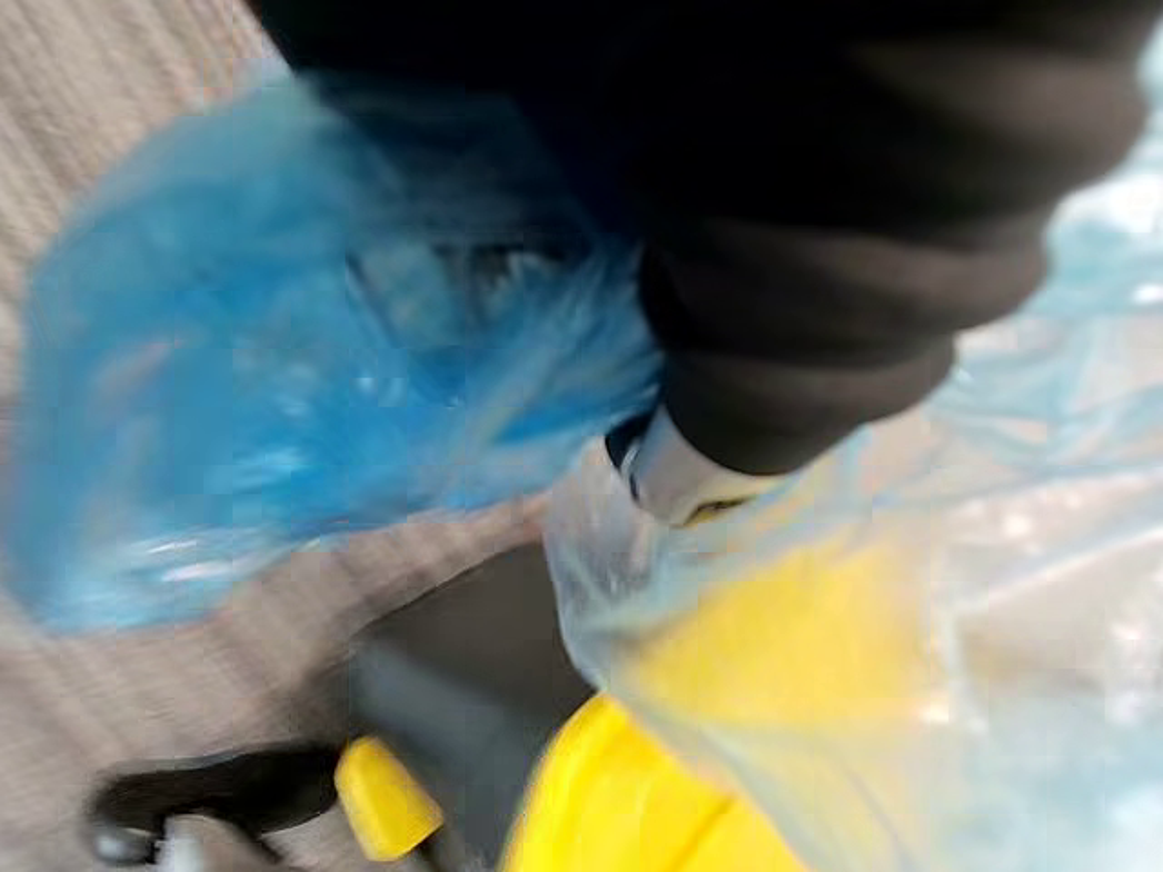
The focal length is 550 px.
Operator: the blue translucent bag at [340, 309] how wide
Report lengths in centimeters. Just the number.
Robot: 7.1
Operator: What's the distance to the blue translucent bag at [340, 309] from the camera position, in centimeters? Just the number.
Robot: 8.3
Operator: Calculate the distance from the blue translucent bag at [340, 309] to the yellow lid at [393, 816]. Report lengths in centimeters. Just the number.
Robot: 51.0
